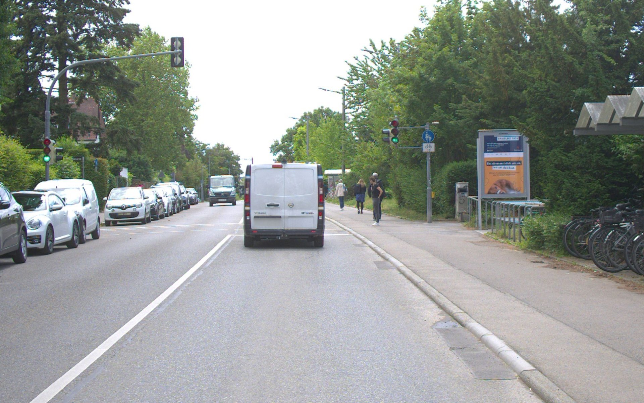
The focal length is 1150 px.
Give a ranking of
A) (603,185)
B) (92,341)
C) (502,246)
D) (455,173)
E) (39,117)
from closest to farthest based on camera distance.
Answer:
(92,341)
(603,185)
(502,246)
(455,173)
(39,117)

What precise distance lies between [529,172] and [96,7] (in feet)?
163

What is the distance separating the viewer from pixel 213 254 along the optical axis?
2309 cm

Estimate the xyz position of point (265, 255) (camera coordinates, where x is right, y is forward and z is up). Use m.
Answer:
(-1.11, 23.21, -1.16)

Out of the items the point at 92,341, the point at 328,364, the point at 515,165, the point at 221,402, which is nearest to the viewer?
the point at 221,402

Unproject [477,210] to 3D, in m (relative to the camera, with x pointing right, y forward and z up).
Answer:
(5.55, 40.46, -0.47)

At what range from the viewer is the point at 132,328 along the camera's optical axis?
38.9 feet

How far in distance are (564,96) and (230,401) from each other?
16661 millimetres

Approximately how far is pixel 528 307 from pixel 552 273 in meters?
4.88

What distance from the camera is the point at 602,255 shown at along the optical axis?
17809 millimetres

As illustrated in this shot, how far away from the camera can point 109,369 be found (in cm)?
920

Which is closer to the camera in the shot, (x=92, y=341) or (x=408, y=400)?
(x=408, y=400)

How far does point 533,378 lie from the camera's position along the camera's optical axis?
341 inches

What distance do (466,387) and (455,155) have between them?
37390mm

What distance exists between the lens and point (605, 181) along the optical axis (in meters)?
21.8

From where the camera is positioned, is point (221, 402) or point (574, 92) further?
point (574, 92)

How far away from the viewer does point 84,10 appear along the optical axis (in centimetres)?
7639

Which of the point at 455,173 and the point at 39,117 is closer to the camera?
the point at 455,173

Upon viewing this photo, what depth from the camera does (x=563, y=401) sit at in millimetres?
7710

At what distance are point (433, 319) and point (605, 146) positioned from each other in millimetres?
10521

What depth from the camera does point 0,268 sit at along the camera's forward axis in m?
20.5

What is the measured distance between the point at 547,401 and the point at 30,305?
325 inches

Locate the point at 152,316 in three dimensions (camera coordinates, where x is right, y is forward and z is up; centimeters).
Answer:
(-187, 1282, -132)
